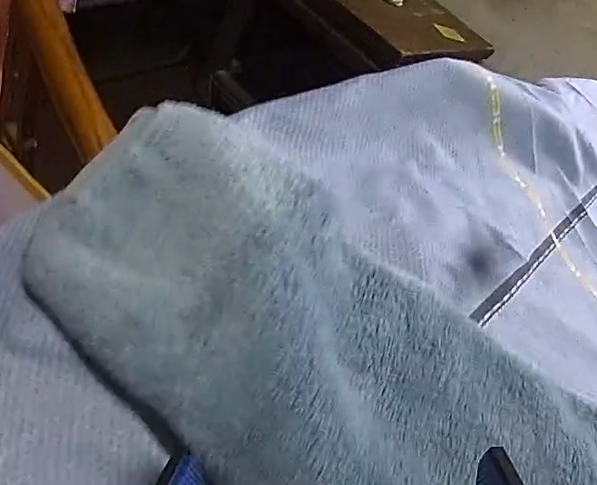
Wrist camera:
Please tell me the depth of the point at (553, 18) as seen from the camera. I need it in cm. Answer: 124.6 cm
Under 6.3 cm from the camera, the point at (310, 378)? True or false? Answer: False
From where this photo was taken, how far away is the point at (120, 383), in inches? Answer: 5.3 in
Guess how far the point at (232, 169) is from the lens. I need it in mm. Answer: 159 mm
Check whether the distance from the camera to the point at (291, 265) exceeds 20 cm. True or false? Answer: False
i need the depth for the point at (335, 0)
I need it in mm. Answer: 1118 mm
